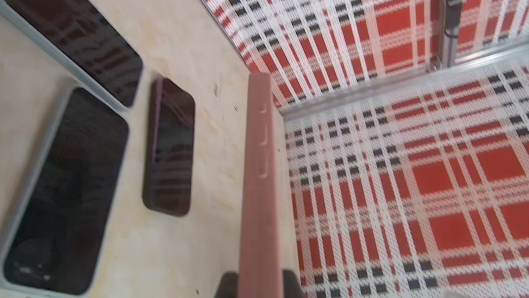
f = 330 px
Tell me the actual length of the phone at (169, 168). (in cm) 14.6 cm
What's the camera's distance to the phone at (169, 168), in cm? 37.1 cm
